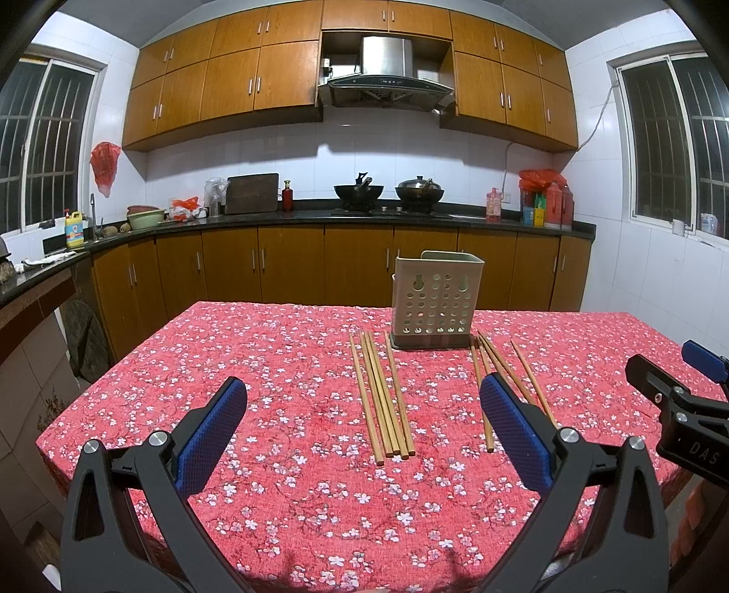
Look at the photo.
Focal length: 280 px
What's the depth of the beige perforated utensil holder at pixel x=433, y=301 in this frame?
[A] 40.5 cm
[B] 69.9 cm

[A] 40.5 cm

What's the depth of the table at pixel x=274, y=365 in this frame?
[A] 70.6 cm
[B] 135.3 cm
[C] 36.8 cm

[C] 36.8 cm

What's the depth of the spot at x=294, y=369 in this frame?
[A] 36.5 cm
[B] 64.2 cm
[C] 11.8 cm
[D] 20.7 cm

[A] 36.5 cm

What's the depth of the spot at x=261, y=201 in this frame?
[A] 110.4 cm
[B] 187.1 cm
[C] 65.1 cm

[B] 187.1 cm

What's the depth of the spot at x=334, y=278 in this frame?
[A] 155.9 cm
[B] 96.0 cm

[A] 155.9 cm

